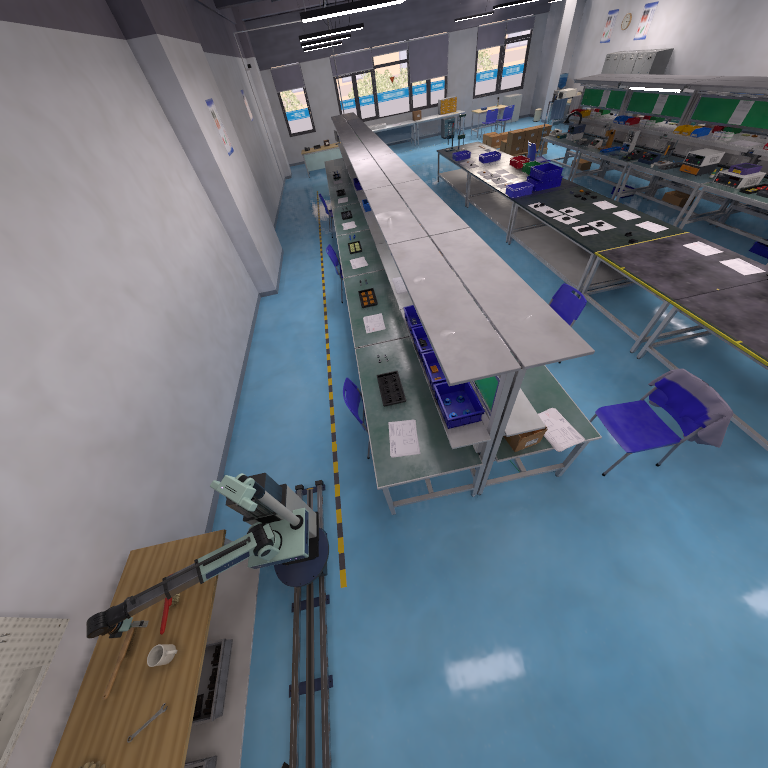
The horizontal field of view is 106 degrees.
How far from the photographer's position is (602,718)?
166.5 cm

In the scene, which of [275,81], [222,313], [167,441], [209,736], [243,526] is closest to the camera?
[209,736]

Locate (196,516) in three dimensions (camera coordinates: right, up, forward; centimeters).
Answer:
(-166.3, -117.5, 252.4)

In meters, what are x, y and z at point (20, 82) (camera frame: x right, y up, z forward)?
(-2.349, 1.948, 1.838)

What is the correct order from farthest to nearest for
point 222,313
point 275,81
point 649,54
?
point 275,81 → point 649,54 → point 222,313

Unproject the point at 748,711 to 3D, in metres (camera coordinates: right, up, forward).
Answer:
(2.067, -1.857, 1.613)

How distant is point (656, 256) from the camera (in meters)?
3.288

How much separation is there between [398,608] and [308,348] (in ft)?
10.769

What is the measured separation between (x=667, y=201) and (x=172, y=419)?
8977mm

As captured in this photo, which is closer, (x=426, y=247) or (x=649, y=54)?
(x=426, y=247)

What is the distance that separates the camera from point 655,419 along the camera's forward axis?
233.4 centimetres

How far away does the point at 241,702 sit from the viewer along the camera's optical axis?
175.2 cm

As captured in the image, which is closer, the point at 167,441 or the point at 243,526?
the point at 167,441

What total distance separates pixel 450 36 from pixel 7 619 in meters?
17.246

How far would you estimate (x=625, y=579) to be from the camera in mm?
2053

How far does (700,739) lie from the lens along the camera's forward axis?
1.574 m

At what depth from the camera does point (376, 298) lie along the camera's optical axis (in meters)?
3.433

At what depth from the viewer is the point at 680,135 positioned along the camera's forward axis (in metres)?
4.888

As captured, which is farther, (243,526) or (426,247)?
(243,526)

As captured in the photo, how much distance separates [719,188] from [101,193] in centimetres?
755.3

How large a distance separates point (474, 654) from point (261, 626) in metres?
1.555

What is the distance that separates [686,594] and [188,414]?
4.182 m

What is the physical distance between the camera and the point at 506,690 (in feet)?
5.856
